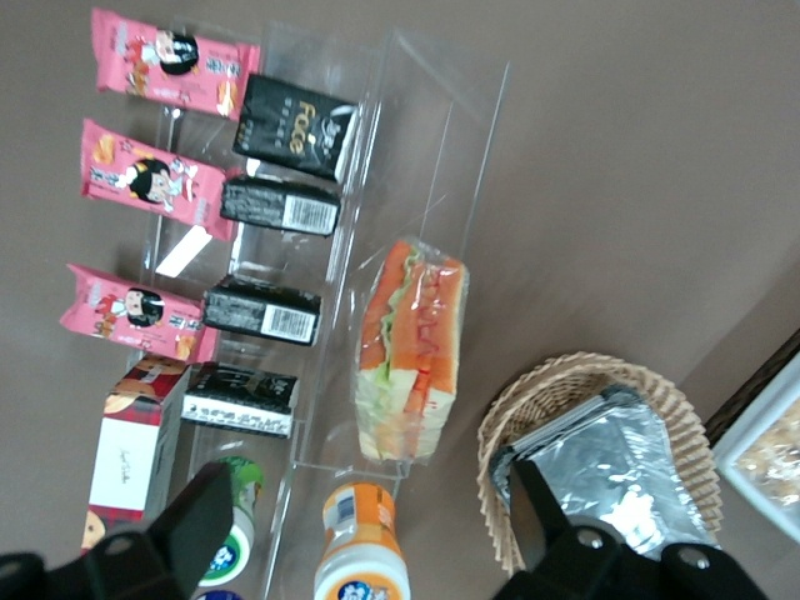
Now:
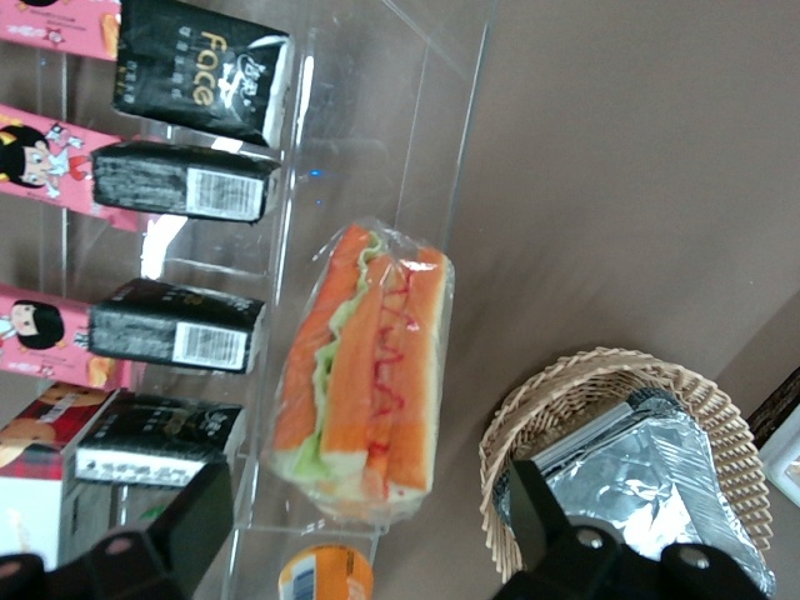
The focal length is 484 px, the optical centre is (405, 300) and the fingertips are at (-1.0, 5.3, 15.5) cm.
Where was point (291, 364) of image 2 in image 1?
[365, 325]
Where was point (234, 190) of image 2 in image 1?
[316, 212]
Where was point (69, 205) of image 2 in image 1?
[178, 217]
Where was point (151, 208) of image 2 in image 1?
[259, 222]
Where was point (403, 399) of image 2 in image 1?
[438, 346]
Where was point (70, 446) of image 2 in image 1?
[167, 399]
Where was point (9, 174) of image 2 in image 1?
[138, 193]
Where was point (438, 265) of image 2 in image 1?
[458, 270]
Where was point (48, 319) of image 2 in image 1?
[151, 303]
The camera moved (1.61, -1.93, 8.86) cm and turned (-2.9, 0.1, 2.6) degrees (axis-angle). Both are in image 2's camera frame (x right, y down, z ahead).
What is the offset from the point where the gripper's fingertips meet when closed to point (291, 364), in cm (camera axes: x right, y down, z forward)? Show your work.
In image 1: (365, 325)
Lens distortion: small
Without the rotation = (365, 325) rotated by (2.9, -0.1, -2.6) degrees = (365, 302)
Shift in x = 365 - 291 = 74 px
Pixels from centre = 365 - 405 = -40 px
Depth = (focal length * move right - pixels from centre * move ahead) / shift = (484 * 1.61 - (-40) * 8.86) / 74 = (779.24 - (-354.4)) / 74 = 1133.64 / 74 = 15.3 cm
Right of the camera = (x - centre x) * depth / focal length = (291 - 405) * 15.3 / 484 = -3.6 cm
Down from the camera = (y - centre y) * depth / focal length = (364 - 300) * 15.3 / 484 = 2.0 cm
From the fingertips = (right, down, depth) - fingertips = (-3.6, 2.0, 15.3) - (-1.0, 5.3, 15.5) = (-2.6, -3.3, -0.2) cm
If I closed now, would that point be between the fingertips? no
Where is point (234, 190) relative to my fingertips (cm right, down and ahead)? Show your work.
In image 1: (316, 212)
Lens distortion: small
Without the rotation = (316, 212) rotated by (2.9, -0.1, -2.6) degrees = (310, 191)
Shift in x = 310 - 234 = 76 px
Pixels from centre = 310 - 405 = -95 px
Depth = (focal length * move right - pixels from centre * move ahead) / shift = (484 * 1.61 - (-95) * 8.86) / 76 = (779.24 - (-841.7)) / 76 = 1620.94 / 76 = 21.3 cm
Right of the camera = (x - centre x) * depth / focal length = (234 - 405) * 21.3 / 484 = -7.5 cm
Down from the camera = (y - centre y) * depth / focal length = (190 - 300) * 21.3 / 484 = -4.8 cm
From the fingertips = (right, down, depth) - fingertips = (-7.5, -4.8, 21.3) - (-1.0, 5.3, 15.5) = (-6.5, -10.1, 5.8) cm
If I closed now, would that point be between the fingertips? no
